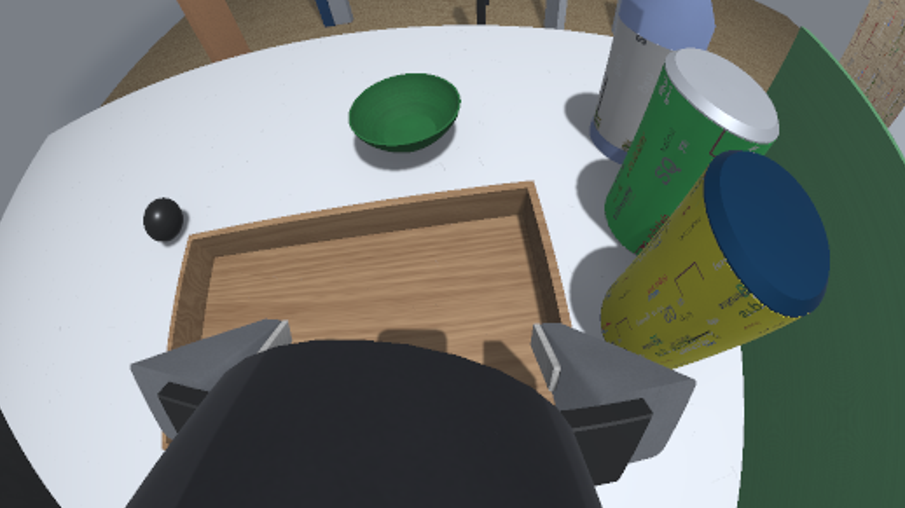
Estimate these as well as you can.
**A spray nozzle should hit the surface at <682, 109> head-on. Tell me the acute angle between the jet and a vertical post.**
89 deg

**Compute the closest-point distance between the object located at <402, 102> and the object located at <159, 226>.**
17 centimetres

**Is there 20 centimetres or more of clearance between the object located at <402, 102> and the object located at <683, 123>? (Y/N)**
N

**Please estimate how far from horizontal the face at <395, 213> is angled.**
89 deg

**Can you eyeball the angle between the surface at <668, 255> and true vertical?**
0 deg

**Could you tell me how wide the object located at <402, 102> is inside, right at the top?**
8 centimetres

